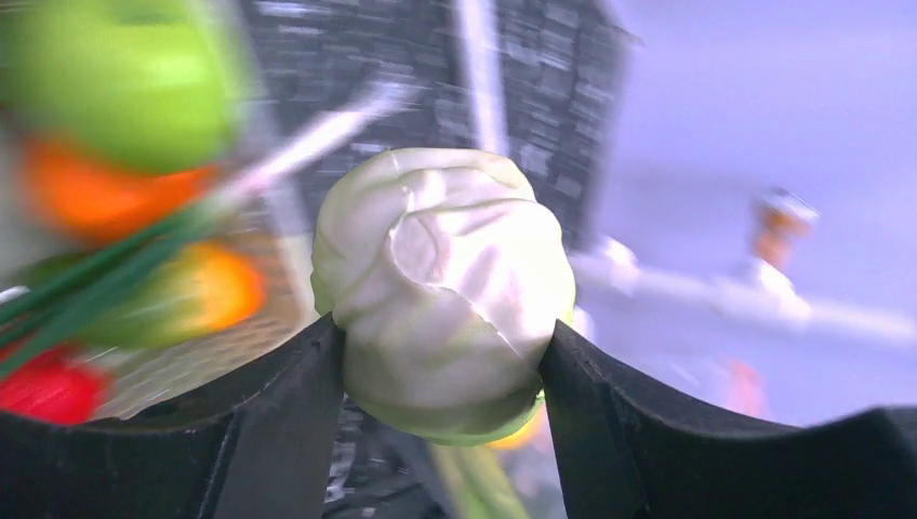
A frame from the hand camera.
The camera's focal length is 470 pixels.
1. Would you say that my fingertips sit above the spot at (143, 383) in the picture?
Yes.
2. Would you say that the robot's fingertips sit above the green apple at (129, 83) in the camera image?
No.
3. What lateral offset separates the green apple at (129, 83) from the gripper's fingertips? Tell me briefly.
About 12.6 cm left.
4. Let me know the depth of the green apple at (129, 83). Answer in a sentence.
The depth is 18.5 cm.
